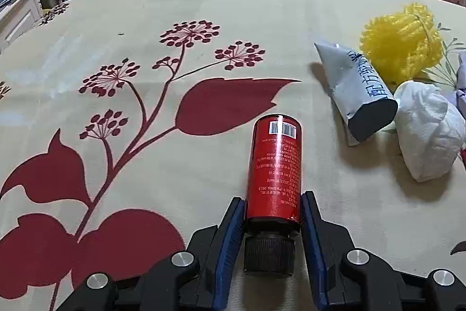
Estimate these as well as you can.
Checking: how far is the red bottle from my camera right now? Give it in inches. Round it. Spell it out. four inches
